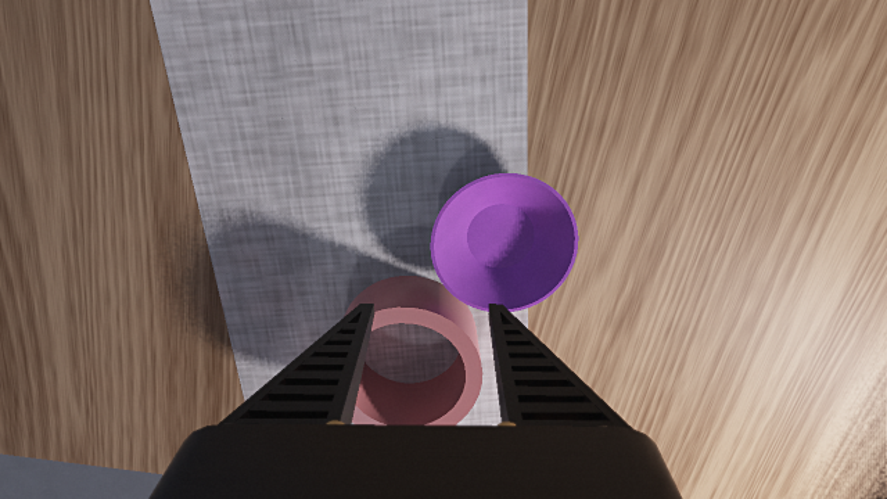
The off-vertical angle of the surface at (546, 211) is 49°.
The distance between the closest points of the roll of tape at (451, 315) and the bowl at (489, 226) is 5 mm.
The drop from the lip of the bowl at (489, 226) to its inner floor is 19 mm.
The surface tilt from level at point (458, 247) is 41°.
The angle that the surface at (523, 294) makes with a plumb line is 47°.
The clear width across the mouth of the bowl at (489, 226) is 87 mm.
